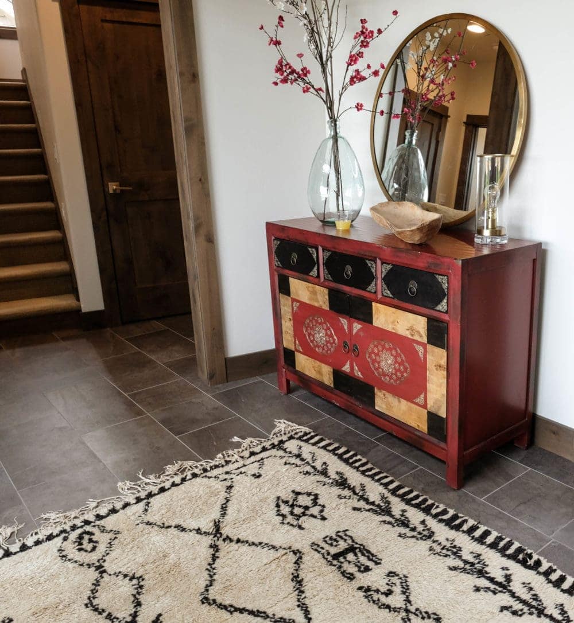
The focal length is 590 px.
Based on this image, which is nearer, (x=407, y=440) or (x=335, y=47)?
(x=407, y=440)

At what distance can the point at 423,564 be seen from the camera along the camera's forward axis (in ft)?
5.56

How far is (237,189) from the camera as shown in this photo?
9.82 ft

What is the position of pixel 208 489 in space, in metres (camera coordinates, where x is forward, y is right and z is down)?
(2.14, -0.28, 0.65)

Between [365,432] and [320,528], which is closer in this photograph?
[320,528]

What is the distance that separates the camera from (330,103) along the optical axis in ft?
8.43

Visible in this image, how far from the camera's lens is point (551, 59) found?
2010mm

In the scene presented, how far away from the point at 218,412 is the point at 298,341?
0.51 m

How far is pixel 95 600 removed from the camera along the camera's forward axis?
5.38 feet

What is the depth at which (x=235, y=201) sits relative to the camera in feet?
9.85

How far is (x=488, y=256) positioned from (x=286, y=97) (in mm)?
1574

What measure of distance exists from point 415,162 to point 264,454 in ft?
4.51

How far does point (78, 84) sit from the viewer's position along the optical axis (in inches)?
150

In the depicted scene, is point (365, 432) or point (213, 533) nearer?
point (213, 533)

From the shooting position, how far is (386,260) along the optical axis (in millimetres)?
2127

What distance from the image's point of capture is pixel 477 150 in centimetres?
227

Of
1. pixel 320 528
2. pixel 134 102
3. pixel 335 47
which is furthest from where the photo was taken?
pixel 134 102

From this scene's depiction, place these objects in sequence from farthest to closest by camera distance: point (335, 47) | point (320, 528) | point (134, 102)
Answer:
point (134, 102) → point (335, 47) → point (320, 528)

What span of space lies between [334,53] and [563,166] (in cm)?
142

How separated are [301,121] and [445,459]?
1.87m

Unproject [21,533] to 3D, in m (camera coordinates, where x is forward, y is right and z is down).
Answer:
(1.97, -0.89, 0.74)

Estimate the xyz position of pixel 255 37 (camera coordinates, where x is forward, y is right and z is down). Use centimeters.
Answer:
(286, -15, -133)

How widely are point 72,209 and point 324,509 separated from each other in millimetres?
2906
